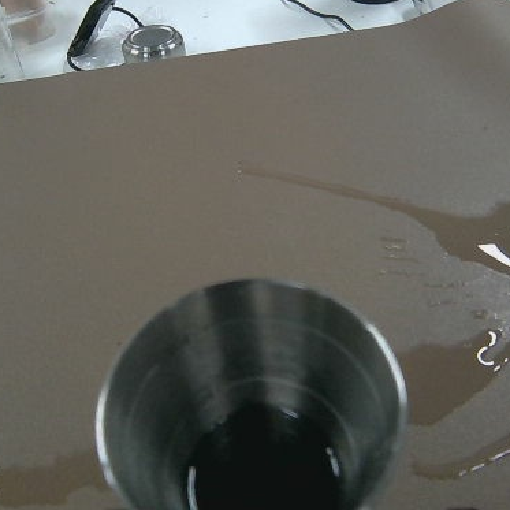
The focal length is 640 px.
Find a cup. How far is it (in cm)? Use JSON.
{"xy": [255, 401], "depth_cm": 13.0}
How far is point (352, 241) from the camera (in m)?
0.284
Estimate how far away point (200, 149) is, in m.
0.348
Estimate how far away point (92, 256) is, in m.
0.291
